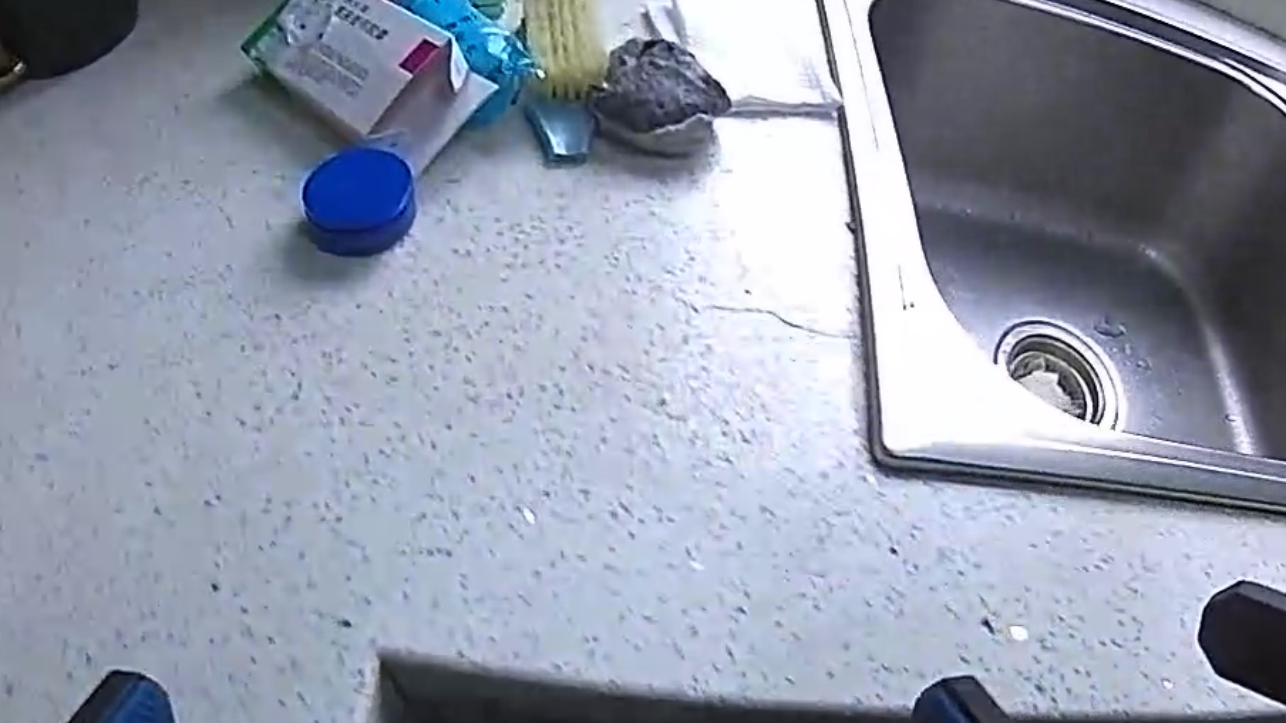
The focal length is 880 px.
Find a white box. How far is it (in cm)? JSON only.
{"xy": [359, 50], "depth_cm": 35.4}
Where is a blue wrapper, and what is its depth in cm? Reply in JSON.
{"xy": [470, 37], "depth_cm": 36.1}
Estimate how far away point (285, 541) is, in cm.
28.1
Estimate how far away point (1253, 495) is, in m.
0.279
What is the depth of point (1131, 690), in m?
0.247
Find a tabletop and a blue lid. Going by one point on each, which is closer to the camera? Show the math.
Tabletop: pixel (182, 467), depth ≈ 29.4 cm
Blue lid: pixel (359, 199), depth ≈ 33.0 cm
Depths: 29.4 < 33.0
Closer to the camera: tabletop
